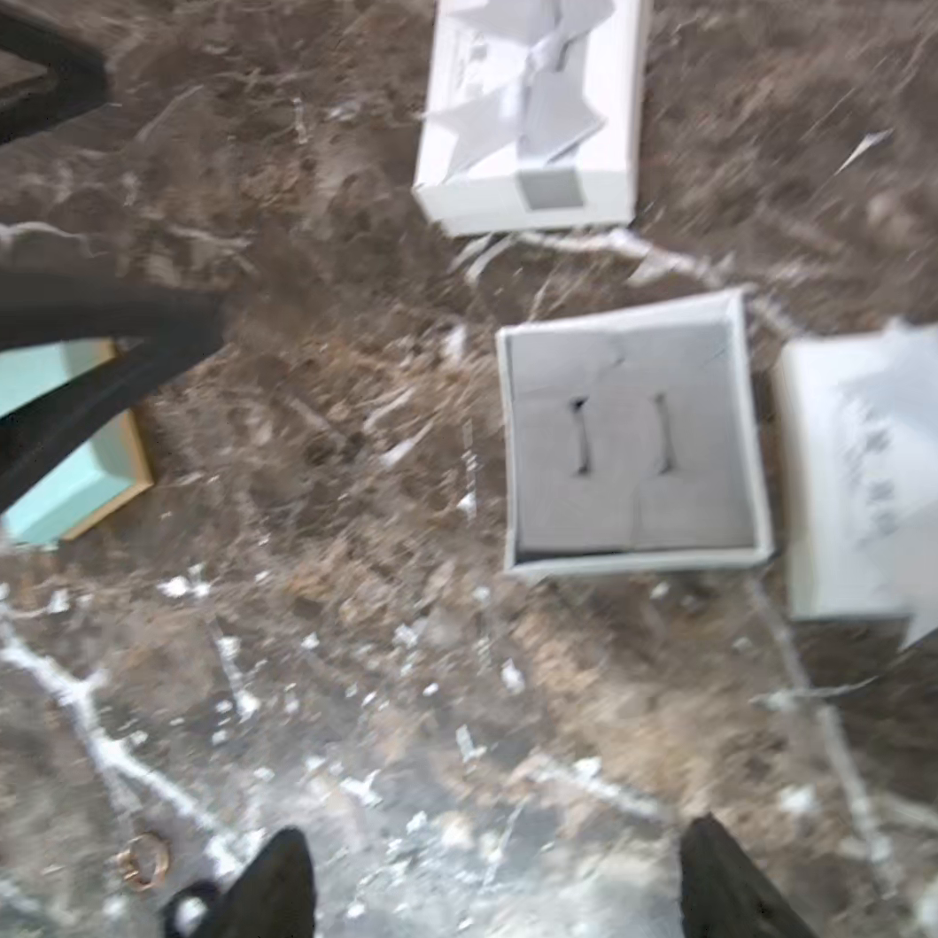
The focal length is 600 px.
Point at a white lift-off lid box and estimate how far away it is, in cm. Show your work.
Location: (631, 422)
Edge pixels: (608, 313), (642, 570)
Size in the image = √((642 − 608)² + (570 − 313)²) = 259 px
Real size ≈ 7.3 cm
Distance from the camera = focal length × real size ÷ size in the image = 600 × 7.3 ÷ 259 = 16.9 cm
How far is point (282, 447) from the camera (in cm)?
24.4
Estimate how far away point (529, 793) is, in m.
0.197
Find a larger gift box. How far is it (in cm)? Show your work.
Location: (530, 130)
Edge pixels: (427, 103), (639, 117)
Size in the image = √((639 − 427)² + (117 − 103)²) = 212 px
Real size ≈ 7.2 cm
Distance from the camera = focal length × real size ÷ size in the image = 600 × 7.2 ÷ 212 = 20.4 cm
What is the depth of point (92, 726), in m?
0.249
